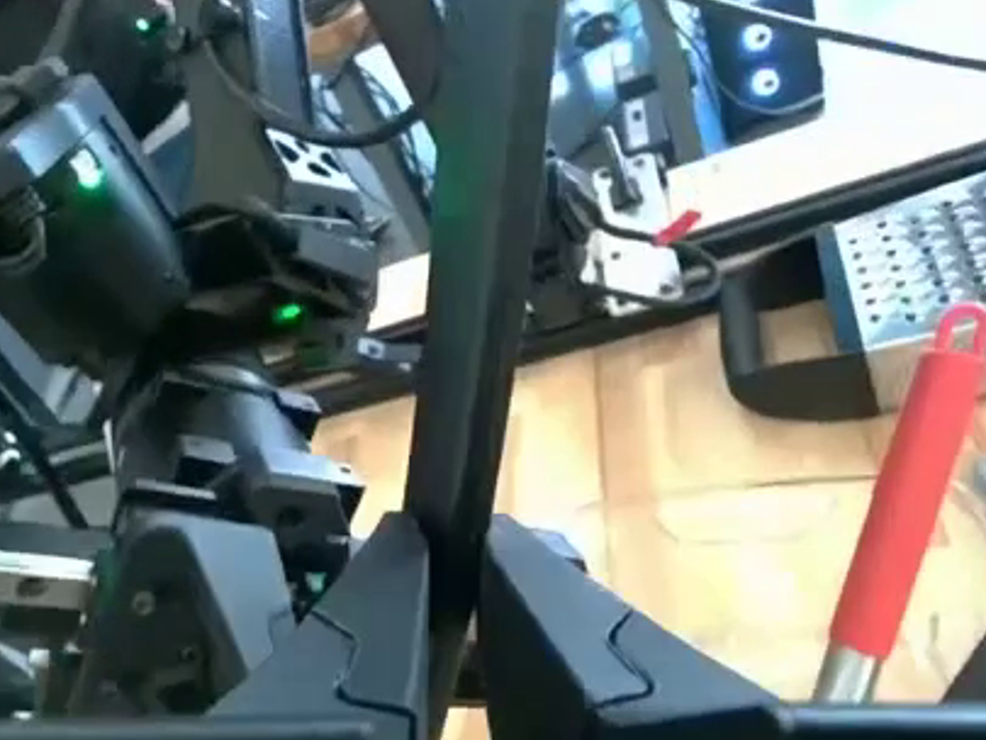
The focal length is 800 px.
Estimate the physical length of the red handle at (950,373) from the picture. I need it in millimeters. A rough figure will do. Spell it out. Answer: one hundred thirty-two millimetres
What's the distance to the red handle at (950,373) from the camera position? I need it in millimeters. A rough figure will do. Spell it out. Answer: two hundred seventy-eight millimetres
